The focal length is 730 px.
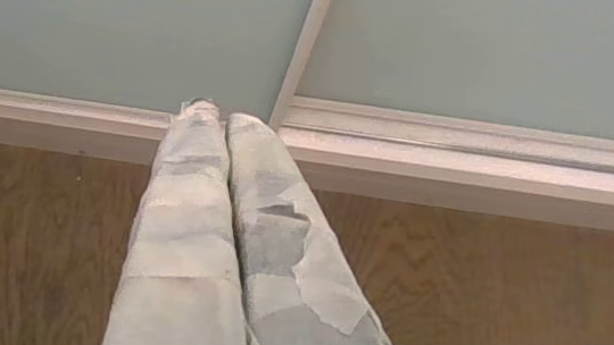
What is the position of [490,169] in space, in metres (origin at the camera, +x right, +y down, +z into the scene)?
(0.165, -0.003, 0.737)

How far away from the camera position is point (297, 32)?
57.1 centimetres

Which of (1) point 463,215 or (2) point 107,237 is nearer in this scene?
(2) point 107,237

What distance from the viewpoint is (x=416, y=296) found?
2.502 ft

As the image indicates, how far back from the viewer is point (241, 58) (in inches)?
23.69

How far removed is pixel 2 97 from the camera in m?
0.673

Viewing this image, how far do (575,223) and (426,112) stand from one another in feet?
0.847

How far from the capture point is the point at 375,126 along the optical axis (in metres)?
0.688

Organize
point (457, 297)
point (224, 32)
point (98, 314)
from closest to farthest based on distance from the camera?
point (224, 32) < point (98, 314) < point (457, 297)

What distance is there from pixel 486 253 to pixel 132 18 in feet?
1.450

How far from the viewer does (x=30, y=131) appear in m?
0.703

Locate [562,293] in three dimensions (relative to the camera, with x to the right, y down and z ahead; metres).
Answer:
(0.248, 0.122, 0.804)

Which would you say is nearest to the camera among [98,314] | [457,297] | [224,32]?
[224,32]

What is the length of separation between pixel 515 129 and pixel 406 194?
0.140 meters

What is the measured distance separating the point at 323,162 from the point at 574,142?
0.217 metres

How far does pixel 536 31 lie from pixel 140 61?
30.4cm

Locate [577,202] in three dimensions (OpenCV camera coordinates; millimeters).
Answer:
(256, 30, 787)

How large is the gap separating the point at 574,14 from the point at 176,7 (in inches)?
10.97

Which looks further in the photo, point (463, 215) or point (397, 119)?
point (463, 215)

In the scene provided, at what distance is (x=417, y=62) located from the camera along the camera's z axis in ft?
1.983

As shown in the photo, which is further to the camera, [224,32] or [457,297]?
[457,297]

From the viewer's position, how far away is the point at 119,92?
66.8 cm

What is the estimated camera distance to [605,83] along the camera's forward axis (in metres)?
0.626
